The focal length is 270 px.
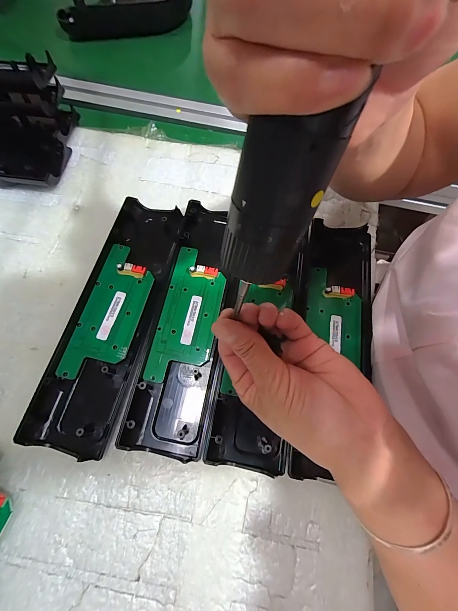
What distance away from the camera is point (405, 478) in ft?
0.506

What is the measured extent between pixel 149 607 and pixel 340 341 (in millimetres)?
255

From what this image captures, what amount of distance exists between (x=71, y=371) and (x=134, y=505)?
12.3cm

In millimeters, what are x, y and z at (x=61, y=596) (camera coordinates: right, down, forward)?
(-123, 213, 201)

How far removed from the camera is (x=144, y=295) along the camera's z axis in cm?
27.3

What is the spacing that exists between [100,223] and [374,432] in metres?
0.318

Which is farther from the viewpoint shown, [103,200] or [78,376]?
[103,200]

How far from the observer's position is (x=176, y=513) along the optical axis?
0.726 ft

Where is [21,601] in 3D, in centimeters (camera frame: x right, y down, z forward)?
(-15.0, 21.3, 19.8)

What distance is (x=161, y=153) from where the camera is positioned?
0.346 metres

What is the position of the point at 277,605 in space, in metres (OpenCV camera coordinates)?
(0.036, 0.222, 0.204)

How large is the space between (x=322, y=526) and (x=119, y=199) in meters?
0.376

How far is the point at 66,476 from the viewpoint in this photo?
22.7 centimetres

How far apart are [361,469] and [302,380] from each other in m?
0.055

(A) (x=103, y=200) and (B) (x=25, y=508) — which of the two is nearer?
(B) (x=25, y=508)

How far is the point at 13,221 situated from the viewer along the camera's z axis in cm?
30.8

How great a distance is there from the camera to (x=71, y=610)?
19.9 centimetres

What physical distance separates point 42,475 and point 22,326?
0.444 feet

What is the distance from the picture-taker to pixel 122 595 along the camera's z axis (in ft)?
0.662

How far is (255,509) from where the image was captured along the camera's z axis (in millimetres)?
224
